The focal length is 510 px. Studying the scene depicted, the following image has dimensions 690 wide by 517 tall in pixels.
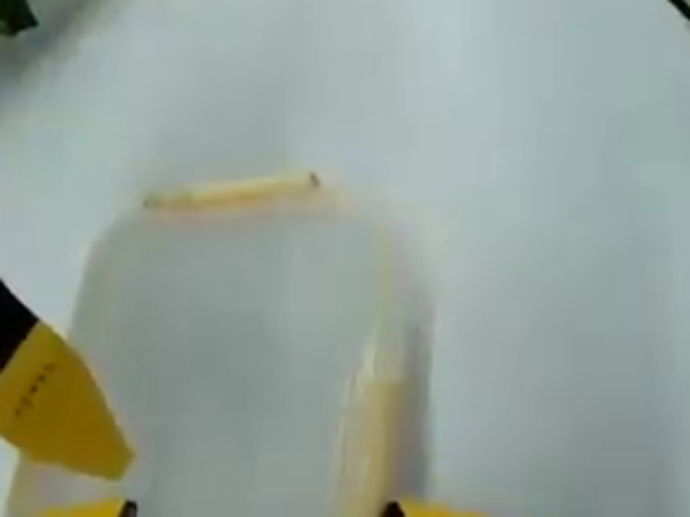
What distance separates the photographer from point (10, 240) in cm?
31.8

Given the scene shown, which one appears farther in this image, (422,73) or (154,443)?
(422,73)

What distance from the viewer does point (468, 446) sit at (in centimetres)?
17.0

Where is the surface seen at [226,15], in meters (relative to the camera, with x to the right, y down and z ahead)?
(-0.086, -0.187, 0.350)

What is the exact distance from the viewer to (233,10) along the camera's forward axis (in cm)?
35.0

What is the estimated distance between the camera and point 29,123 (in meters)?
0.391

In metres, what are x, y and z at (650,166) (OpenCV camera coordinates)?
(0.137, -0.041, 0.194)

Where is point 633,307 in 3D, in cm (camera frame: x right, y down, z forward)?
(11.2, 1.8, 17.2)

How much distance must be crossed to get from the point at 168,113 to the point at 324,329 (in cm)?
19.6

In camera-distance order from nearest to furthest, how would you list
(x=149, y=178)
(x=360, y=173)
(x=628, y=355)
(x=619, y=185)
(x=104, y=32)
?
(x=628, y=355) → (x=619, y=185) → (x=360, y=173) → (x=149, y=178) → (x=104, y=32)

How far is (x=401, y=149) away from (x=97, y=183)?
20.3cm

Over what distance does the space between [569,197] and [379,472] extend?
135mm

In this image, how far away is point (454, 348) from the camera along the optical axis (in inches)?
7.44

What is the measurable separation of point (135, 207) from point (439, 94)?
184 mm

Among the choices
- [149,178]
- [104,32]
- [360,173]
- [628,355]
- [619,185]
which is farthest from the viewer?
[104,32]

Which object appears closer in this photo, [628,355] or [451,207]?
[628,355]

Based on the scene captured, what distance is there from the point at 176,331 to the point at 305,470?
94mm

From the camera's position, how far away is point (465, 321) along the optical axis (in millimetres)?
192

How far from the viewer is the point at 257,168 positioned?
0.263 m

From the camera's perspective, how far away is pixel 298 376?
0.667 feet

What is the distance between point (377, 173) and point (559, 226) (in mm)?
88

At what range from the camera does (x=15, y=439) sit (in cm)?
8.6

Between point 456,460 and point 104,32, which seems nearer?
point 456,460
